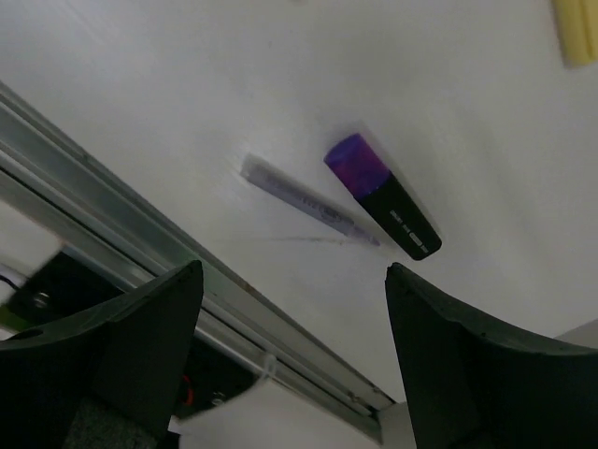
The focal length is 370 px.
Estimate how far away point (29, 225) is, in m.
0.234
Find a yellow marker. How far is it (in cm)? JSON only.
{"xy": [579, 28], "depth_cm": 17.7}
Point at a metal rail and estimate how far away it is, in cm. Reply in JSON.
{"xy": [125, 204], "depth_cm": 23.8}
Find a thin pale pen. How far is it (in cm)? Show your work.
Location: (308, 198)
Opposite edges: (243, 164), (380, 242)
Apparent size = √((380 − 243)² + (242 − 164)²) = 158 px
Actual size ≈ 10.8 cm
Distance from the camera = focal length × actual size / apparent size = 370 × 10.8 / 158 = 25.3 cm
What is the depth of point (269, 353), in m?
0.346
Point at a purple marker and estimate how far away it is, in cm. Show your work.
Location: (383, 196)
Opposite edges: (368, 212), (401, 185)
Apparent size = √((401 − 368)² + (212 − 185)²) = 43 px
Actual size ≈ 2.6 cm
Distance from the camera = focal length × actual size / apparent size = 370 × 2.6 / 43 = 22.4 cm
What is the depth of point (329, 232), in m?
0.255
